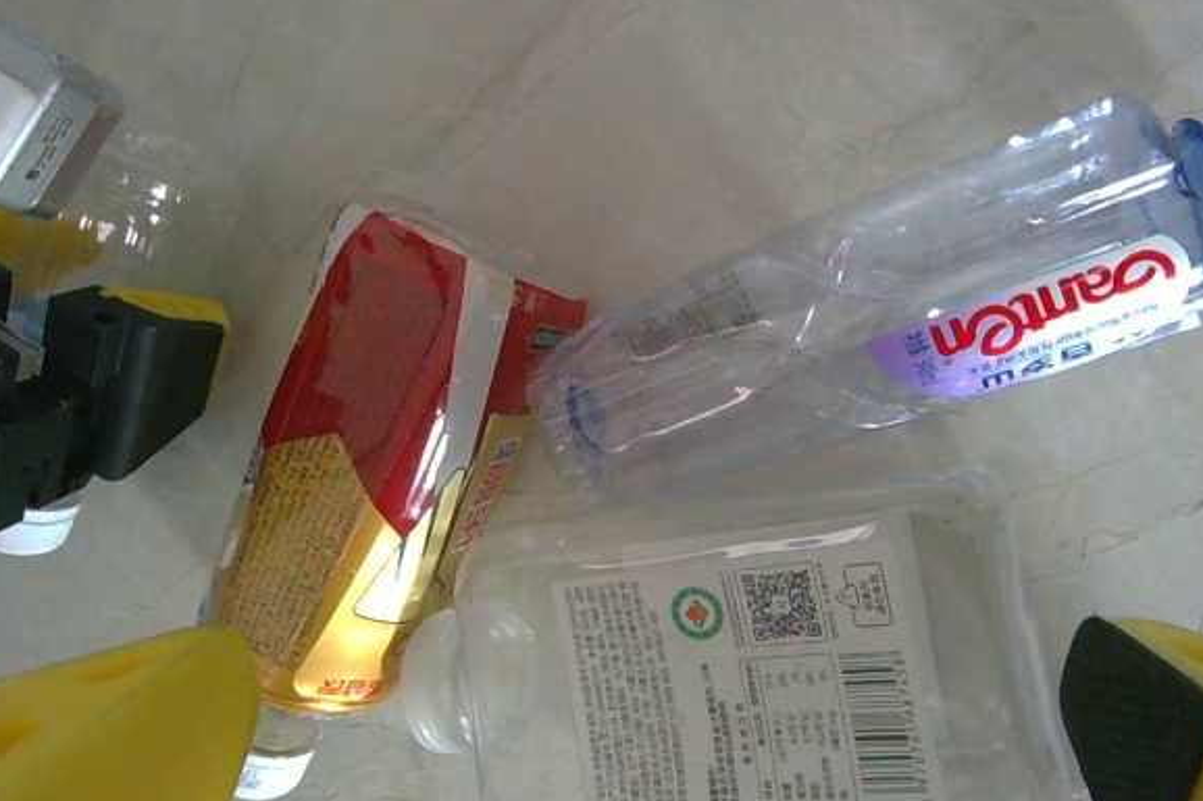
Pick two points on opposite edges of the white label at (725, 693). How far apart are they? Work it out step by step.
Actual size ~ 8.4 cm
Edge pixels: (575, 713), (924, 669)
Size in the image = sqrt((924 - 575)**2 + (713 - 669)**2) = 352 px
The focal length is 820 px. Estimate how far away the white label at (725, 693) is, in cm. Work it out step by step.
Depth = focal length * actual size / size in the image = 820 * 8.4 / 352 = 19.6 cm
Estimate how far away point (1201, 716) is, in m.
0.07
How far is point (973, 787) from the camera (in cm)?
16.9
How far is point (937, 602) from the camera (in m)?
0.17
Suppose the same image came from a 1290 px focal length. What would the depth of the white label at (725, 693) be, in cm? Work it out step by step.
Depth = focal length * actual size / size in the image = 1290 * 8.4 / 352 = 30.8 cm
